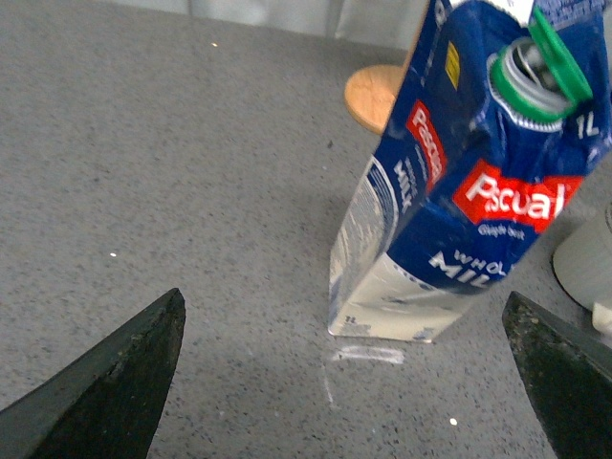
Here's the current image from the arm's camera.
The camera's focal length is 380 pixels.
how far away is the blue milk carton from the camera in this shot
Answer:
4.8 inches
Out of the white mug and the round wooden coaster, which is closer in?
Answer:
the white mug
